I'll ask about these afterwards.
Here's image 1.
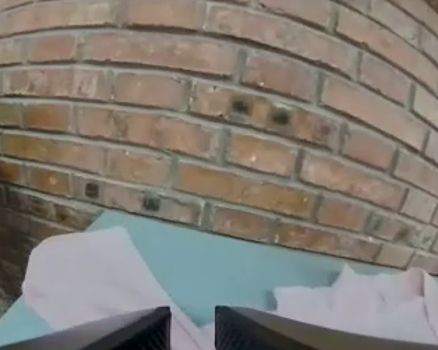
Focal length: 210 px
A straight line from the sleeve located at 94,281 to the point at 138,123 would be 22.8 cm long.
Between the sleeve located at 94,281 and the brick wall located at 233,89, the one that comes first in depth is the sleeve.
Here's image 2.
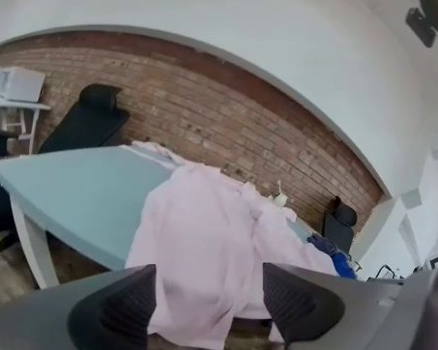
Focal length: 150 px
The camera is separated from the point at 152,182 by 36.9 cm.
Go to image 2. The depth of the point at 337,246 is 85.5 cm.
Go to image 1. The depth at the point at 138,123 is 30.4 cm.
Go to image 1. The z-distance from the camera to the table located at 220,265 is 27.3 cm.
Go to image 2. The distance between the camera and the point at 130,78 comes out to 78.0 cm.
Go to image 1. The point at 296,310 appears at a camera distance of 19.2 cm.
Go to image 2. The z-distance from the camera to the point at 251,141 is 91.8 cm.
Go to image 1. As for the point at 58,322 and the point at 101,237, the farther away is the point at 101,237.
